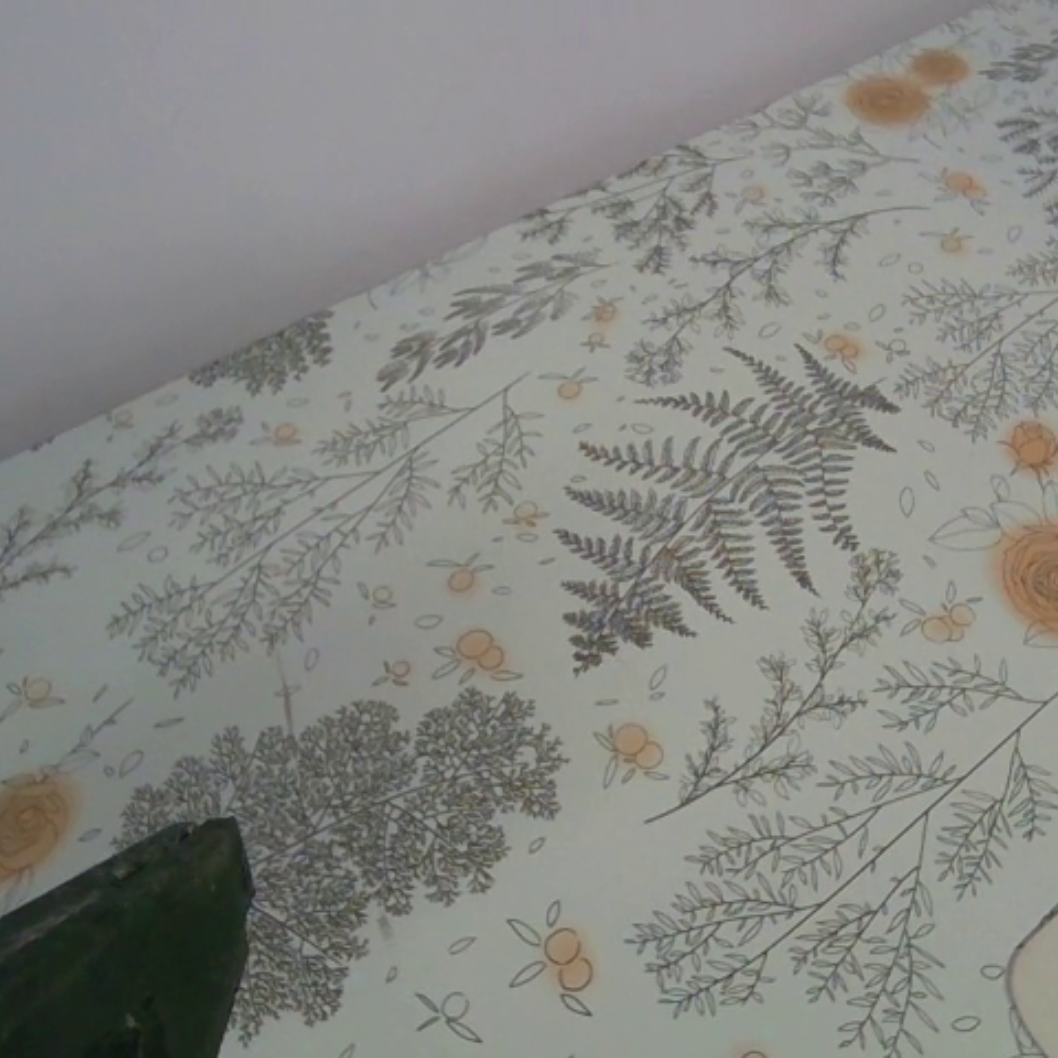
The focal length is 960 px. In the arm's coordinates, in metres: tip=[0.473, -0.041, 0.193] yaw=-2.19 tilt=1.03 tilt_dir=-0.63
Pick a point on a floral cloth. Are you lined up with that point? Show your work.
Floral cloth: at (691, 589)
Spot straight below the gripper: (691, 1048)
Offset right in the image ≈ 0.002 m
Offset up in the image ≈ 0.135 m
Image right, in the arm's axes = (cos(yaw), sin(yaw)) = (cos(-2.19), sin(-2.19)) = (-0.580, -0.814)
Image up, in the arm's axes = (-sin(yaw), cos(yaw)) = (0.814, -0.580)
Move = offset right × image right + offset up × image up = 0.002 × (-0.580, -0.814) + 0.135 × (0.814, -0.580) = (0.109, -0.080) m
New position = tip + move = (0.473, -0.041) + (0.109, -0.080) = (0.582, -0.121) m
Length of the move = √(0.109² + (-0.080)²) = 0.135 m
Lined up (within 0.02 m)? 0.135 ≥ 0.02, so no
